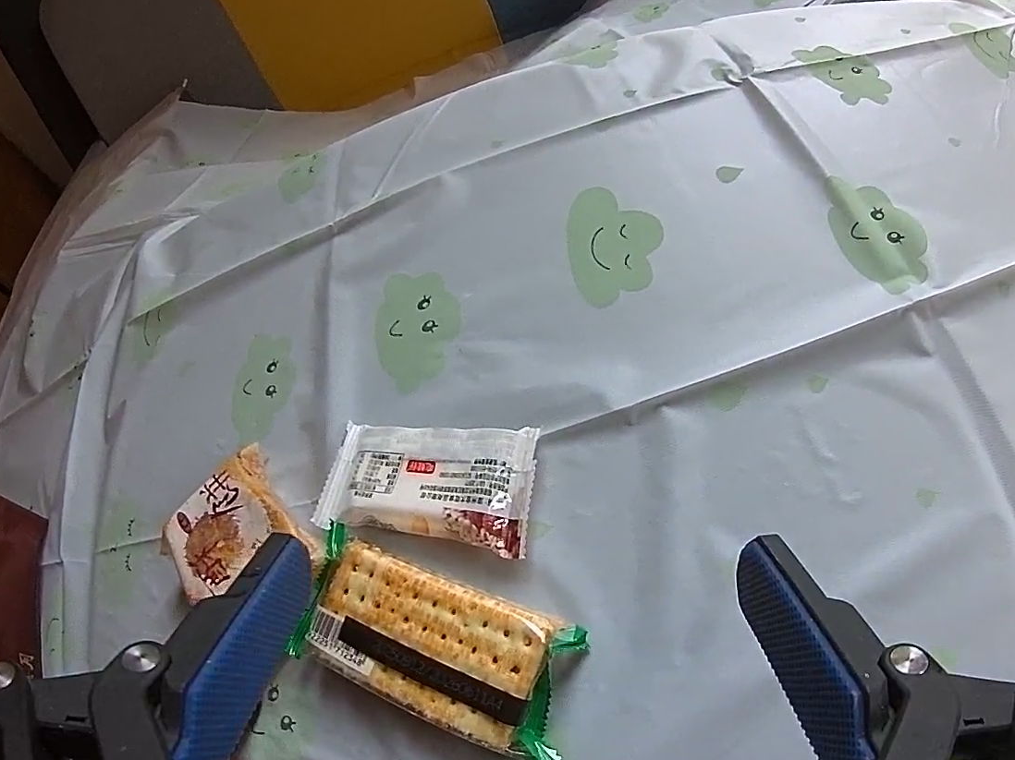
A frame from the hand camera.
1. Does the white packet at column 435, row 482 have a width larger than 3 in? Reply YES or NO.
NO
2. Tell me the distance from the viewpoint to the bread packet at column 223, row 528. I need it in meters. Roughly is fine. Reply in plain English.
The bread packet at column 223, row 528 sits 0.21 m from the camera.
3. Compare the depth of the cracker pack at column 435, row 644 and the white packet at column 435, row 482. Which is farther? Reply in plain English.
Of the cracker pack at column 435, row 644 and the white packet at column 435, row 482, the one with the larger depth is the white packet.
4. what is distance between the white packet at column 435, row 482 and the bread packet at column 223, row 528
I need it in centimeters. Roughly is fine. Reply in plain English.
From the white packet at column 435, row 482 to the bread packet at column 223, row 528 it is 10 cm.
